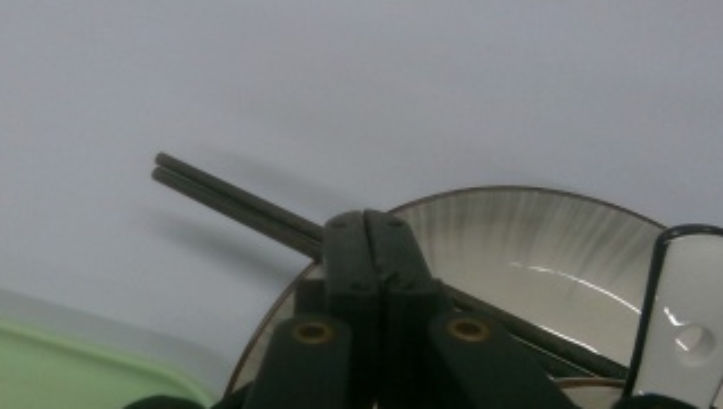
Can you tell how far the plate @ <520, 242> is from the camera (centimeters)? About 16.1 centimeters.
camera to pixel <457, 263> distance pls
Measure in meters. About 0.161 meters.
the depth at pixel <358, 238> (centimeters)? About 9.3 centimeters.
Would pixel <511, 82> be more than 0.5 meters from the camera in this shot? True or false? False.
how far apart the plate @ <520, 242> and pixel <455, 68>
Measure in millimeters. About 82 millimeters.
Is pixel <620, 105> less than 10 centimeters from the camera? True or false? False.
